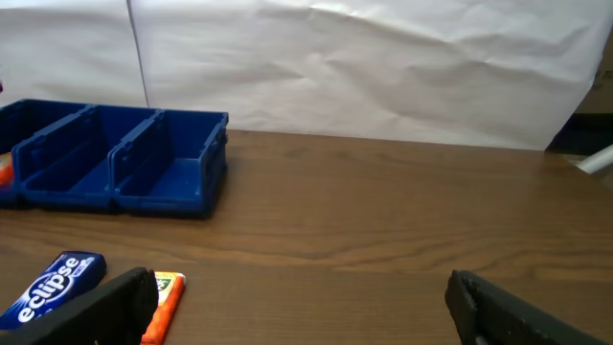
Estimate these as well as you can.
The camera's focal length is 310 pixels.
In the wrist camera view, aligning the jaws with the blue pack @ column 53, row 282 takes a move of twenty-one centimetres left and thirteen centimetres down.
Horizontally, the tray @ column 116, row 152 is offset from the gripper to the left.
Looking down the gripper's axis, the fingertips are behind the blue pack @ column 53, row 282 by eleven centimetres.
Projected onto the approach axis, the distance from the fingertips to the tray @ column 116, row 152 comes to twenty-four centimetres.
